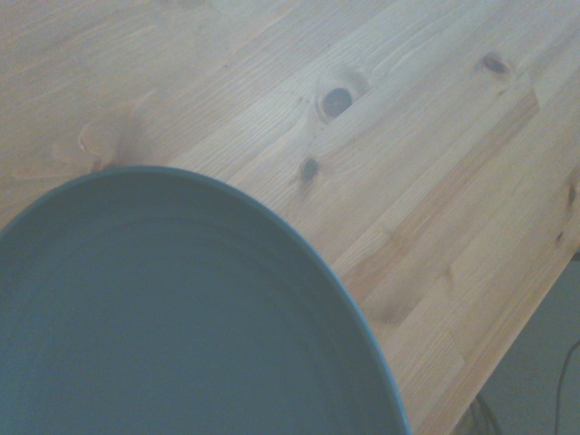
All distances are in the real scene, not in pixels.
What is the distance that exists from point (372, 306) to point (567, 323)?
612 millimetres

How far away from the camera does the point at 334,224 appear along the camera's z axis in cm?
43.9

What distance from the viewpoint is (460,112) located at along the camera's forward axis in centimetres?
52.6

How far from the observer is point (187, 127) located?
36.2 centimetres

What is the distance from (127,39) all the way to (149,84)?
29mm

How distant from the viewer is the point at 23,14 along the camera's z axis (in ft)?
0.993

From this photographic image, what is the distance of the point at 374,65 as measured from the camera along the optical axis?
1.504ft

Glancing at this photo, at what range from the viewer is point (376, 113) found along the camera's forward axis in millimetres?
462

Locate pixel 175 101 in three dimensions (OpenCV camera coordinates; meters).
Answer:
(-0.073, -0.080, 0.356)

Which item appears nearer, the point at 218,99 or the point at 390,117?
the point at 218,99

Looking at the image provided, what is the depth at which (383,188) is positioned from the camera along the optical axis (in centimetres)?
47.0

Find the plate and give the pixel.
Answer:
[173, 317]

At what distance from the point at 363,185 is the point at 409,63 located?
0.390 feet

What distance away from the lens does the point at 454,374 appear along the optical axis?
0.537m

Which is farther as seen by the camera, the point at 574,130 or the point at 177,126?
the point at 574,130

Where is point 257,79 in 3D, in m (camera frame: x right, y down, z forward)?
(-0.021, -0.104, 0.392)

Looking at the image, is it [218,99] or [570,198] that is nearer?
[218,99]

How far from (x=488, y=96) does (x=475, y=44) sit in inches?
2.05
